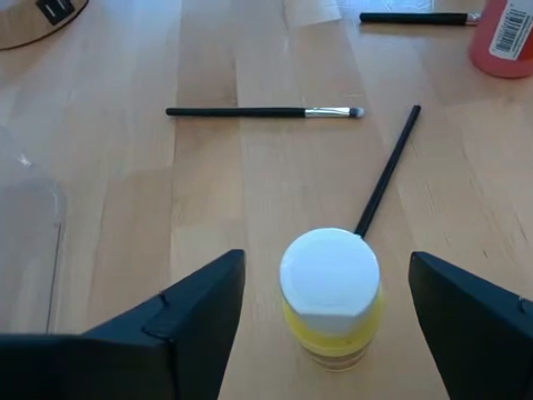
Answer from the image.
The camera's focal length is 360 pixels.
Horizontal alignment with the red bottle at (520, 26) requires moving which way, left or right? right
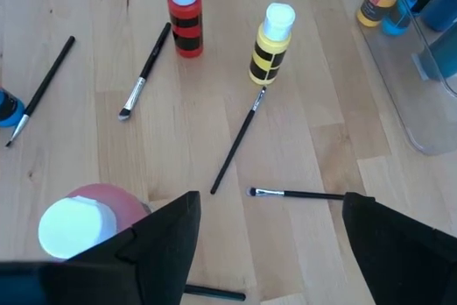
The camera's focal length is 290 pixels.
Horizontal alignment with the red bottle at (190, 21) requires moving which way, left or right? left
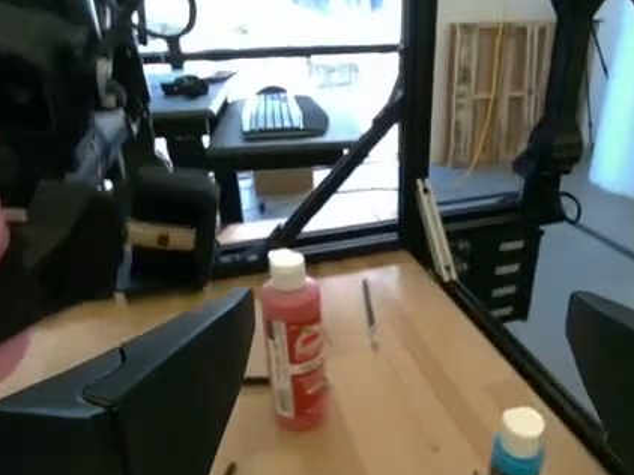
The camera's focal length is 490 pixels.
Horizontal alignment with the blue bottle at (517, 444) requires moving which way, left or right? right
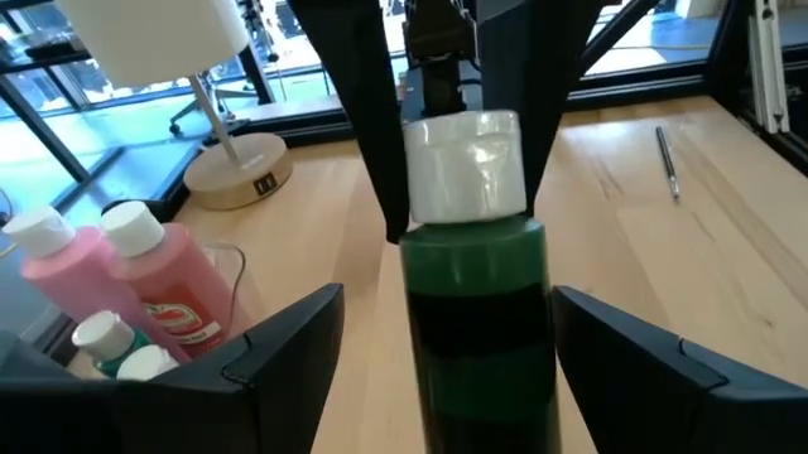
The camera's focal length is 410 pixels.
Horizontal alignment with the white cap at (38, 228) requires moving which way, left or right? left
